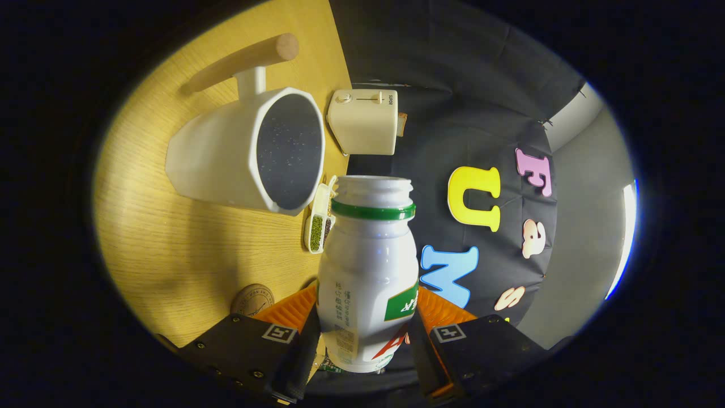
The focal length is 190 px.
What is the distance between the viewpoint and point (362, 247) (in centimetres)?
8.0

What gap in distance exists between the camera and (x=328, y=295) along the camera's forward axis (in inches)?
3.36

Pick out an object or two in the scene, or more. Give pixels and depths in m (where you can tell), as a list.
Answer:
- wooden table [170, 238]
- coaster [252, 299]: 0.176 m
- cup [249, 153]: 0.057 m
- bottle [369, 266]: 0.078 m

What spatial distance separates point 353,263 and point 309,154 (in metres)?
0.10

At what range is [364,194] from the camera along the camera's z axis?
0.260 ft

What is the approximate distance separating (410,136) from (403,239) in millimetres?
823

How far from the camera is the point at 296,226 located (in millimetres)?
338

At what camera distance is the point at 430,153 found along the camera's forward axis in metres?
0.76

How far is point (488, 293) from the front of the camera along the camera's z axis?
67.1cm

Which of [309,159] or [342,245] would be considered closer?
[342,245]

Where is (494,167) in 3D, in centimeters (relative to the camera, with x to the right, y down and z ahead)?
(63.3, -25.1, 74.1)

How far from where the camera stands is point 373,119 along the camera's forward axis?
375mm

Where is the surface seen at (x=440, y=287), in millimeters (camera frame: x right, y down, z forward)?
(314, 369, 687)

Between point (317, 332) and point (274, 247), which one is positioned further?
point (274, 247)

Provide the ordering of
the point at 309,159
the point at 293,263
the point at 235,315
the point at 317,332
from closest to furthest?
the point at 235,315 < the point at 317,332 < the point at 309,159 < the point at 293,263

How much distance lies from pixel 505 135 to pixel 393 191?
1.16 m

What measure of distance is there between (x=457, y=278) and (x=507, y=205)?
47.2cm

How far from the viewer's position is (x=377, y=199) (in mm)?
79
